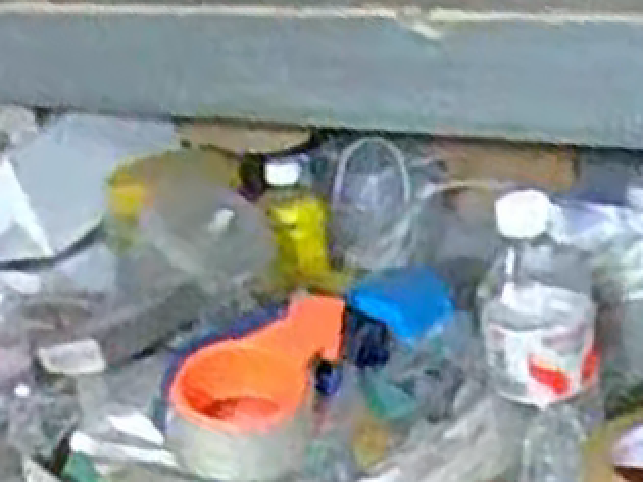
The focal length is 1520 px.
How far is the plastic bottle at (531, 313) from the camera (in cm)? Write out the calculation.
Opposite edges: (532, 189), (540, 409)
Actual size ≈ 13.4 cm
Size in pixels = sqrt((540 - 532)^2 + (409 - 189)^2) = 220 px
Distance from the camera = focal length * actual size / size in pixels = 1520 * 13.4 / 220 = 92.6 cm
